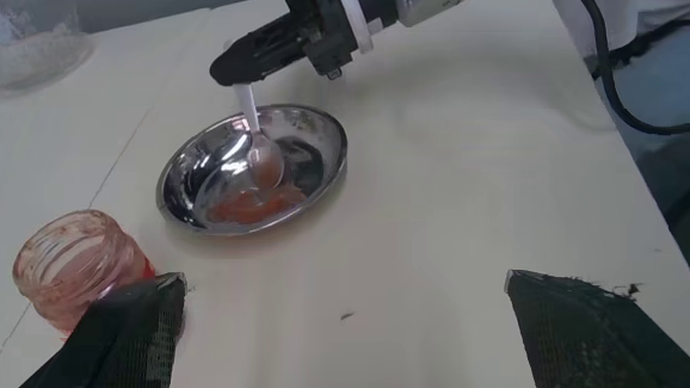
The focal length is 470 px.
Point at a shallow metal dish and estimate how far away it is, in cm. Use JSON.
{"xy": [205, 182], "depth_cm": 35.4}
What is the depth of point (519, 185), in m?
0.286
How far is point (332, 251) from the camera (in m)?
0.286
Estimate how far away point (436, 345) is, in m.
0.227
